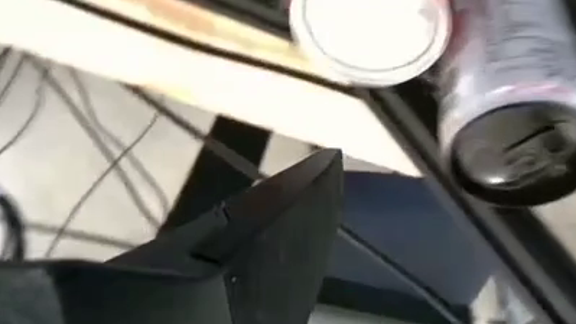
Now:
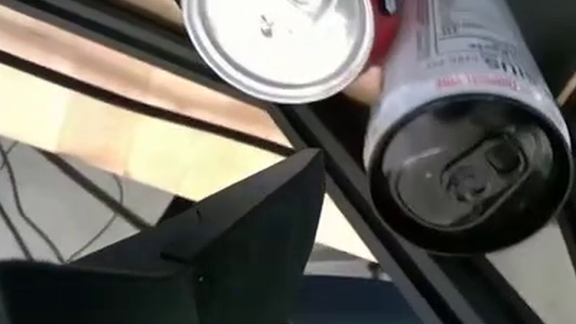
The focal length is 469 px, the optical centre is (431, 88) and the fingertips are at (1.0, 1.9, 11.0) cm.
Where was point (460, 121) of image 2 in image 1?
[521, 118]
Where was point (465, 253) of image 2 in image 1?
[519, 206]
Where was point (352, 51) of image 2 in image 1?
[429, 45]
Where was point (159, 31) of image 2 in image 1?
out of view
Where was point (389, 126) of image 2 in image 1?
[464, 120]
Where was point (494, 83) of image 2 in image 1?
[549, 91]
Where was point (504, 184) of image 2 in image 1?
[552, 159]
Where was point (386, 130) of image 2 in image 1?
[461, 125]
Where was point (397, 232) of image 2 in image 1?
[465, 189]
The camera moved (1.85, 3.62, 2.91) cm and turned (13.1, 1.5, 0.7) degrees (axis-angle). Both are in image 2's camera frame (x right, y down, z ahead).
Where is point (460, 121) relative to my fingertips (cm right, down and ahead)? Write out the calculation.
In image 1: (521, 118)
Lens distortion: small
With the camera's turn undone = (521, 118) rotated by (-13.1, -1.5, -0.7) degrees = (513, 228)
Shift in y = 228 - 121 = 107 px
Pixels from centre = 228 - 88 = 140 px
Depth = (focal length * move down - pixels from centre * move ahead) / shift = (469 * 3.62 - 140 * 2.91) / 107 = (1697.78 - 407.4) / 107 = 1290.38 / 107 = 12.1 cm
Right of the camera = (x - centre x) * depth / focal length = (460 - 431) * 12.1 / 469 = 0.7 cm
Down from the camera = (y - centre y) * depth / focal length = (121 - 88) * 12.1 / 469 = 0.9 cm
Offset = (right, down, depth) - fingertips = (0.7, 0.9, 12.1) - (1.0, 1.9, 11.0) = (-0.3, -1.0, 1.1) cm
If I closed now, would that point be between the fingertips? maybe
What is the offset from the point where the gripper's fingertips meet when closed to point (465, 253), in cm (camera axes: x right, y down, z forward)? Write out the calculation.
In image 1: (519, 206)
Lens distortion: small
With the camera's turn undone = (519, 206) rotated by (-13.1, -1.5, -0.7) degrees = (516, 327)
Shift in y = 327 - 253 = 74 px
Pixels from centre = 327 - 88 = 239 px
Depth = (focal length * move down - pixels from centre * move ahead) / shift = (469 * 3.62 - 239 * 2.91) / 74 = (1697.78 - 695.49) / 74 = 1002.29 / 74 = 13.5 cm
Right of the camera = (x - centre x) * depth / focal length = (465 - 431) * 13.5 / 469 = 1.0 cm
Down from the camera = (y - centre y) * depth / focal length = (253 - 88) * 13.5 / 469 = 4.7 cm
Offset = (right, down, depth) - fingertips = (1.0, 4.7, 13.5) - (1.0, 1.9, 11.0) = (0.0, 2.8, 2.5) cm
If I closed now, would that point be between the fingertips? no
